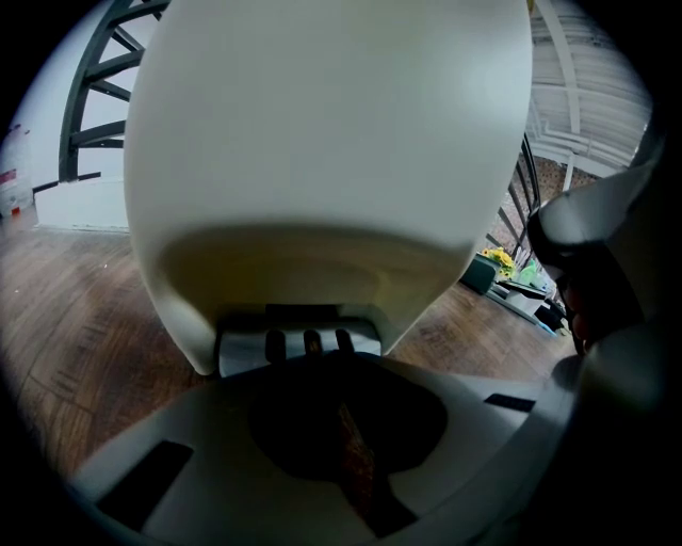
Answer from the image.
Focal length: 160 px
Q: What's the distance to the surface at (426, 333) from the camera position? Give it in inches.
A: Depth: 9.0 inches.
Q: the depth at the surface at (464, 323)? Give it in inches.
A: Maybe 11.2 inches.
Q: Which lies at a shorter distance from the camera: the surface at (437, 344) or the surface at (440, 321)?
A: The surface at (437, 344) is closer.
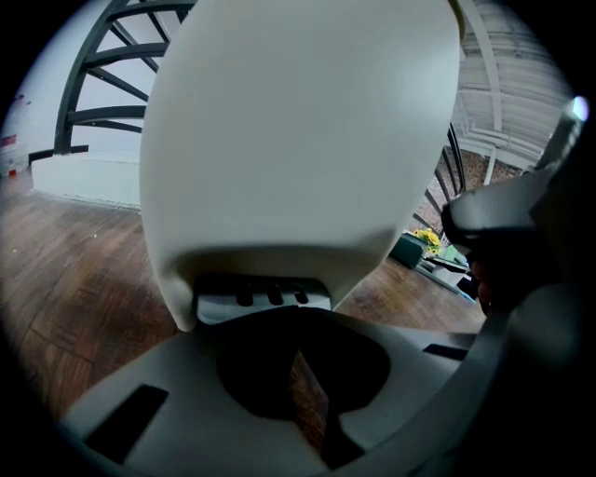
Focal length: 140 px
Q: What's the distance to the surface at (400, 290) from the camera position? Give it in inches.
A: Depth: 13.2 inches.
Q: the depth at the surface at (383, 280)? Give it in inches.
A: Maybe 13.9 inches.
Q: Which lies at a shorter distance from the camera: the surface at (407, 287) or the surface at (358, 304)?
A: The surface at (358, 304) is closer.
